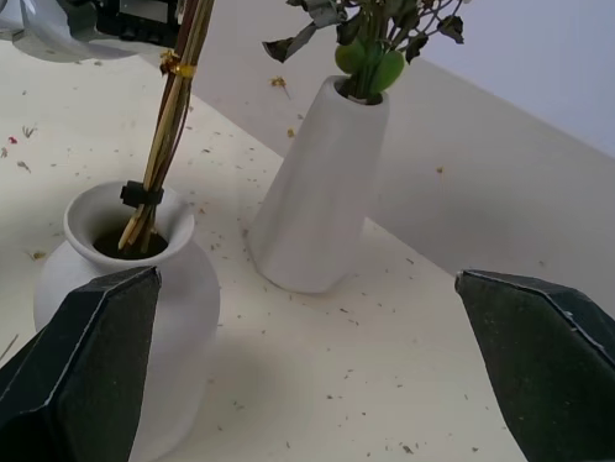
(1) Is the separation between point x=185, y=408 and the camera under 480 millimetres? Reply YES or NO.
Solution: YES
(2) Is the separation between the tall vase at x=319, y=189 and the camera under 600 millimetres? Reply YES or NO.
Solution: YES
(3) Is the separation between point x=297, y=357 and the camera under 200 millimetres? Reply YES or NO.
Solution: NO
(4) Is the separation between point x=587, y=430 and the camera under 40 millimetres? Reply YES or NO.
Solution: NO
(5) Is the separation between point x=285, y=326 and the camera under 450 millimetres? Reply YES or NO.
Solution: YES
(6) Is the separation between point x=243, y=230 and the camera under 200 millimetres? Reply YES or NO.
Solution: NO
